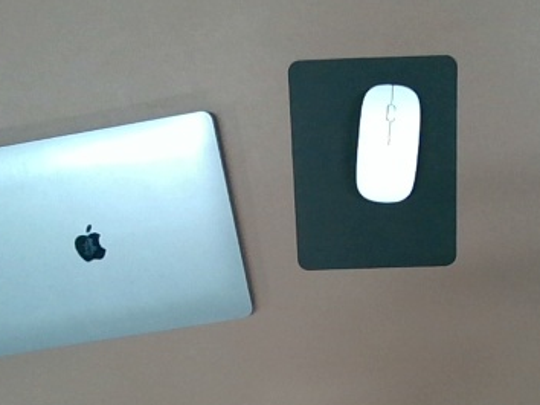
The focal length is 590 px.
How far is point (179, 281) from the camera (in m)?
0.61
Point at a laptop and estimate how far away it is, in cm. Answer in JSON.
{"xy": [96, 234], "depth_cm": 60.2}
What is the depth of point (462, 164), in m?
0.60
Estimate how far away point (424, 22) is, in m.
0.57
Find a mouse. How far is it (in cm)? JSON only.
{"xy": [389, 138], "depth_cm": 56.7}
